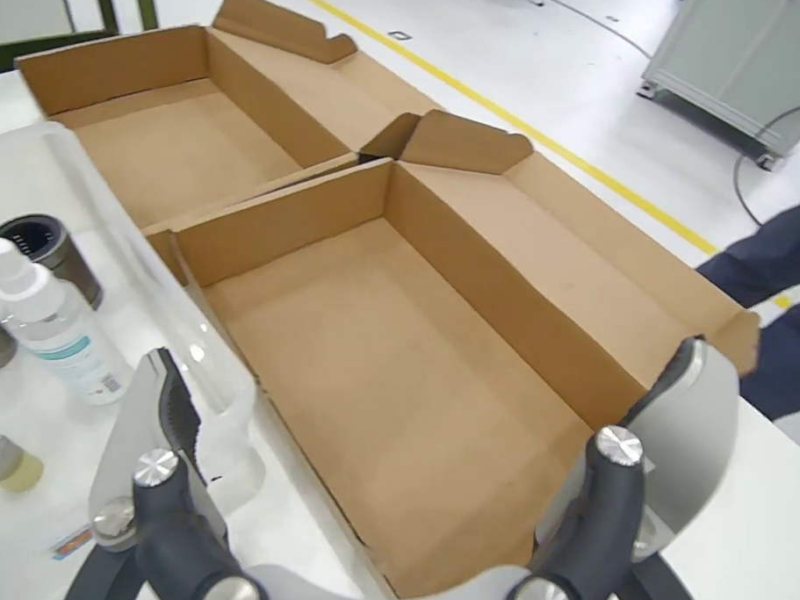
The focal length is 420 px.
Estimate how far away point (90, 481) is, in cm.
26.5
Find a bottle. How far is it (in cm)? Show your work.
Position in the image: (52, 318)
Endpoints: (25, 347), (76, 289)
Span in pixels = sqrt((76 - 25)**2 + (347 - 289)**2) = 77 px
True span ~ 4.2 cm
Distance = focal length * true span / span in pixels = 420 * 4.2 / 77 = 22.9 cm
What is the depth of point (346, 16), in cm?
235.4
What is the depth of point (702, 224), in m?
1.63
